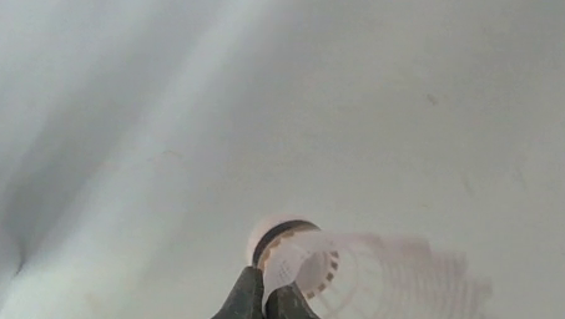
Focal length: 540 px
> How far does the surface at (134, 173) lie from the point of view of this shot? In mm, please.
458 mm
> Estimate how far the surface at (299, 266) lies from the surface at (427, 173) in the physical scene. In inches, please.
4 in
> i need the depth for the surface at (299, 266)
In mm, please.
356 mm
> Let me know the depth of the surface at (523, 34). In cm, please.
33 cm
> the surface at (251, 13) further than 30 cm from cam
yes
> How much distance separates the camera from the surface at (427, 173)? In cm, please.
33 cm
